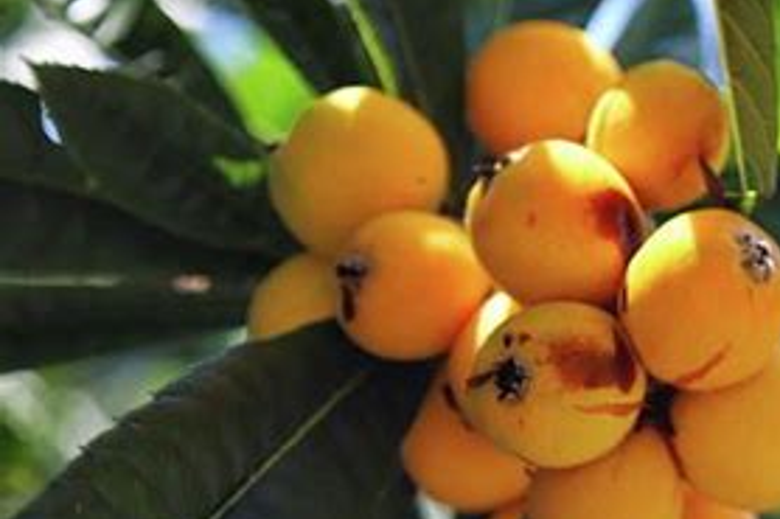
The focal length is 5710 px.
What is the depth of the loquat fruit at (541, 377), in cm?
103.6
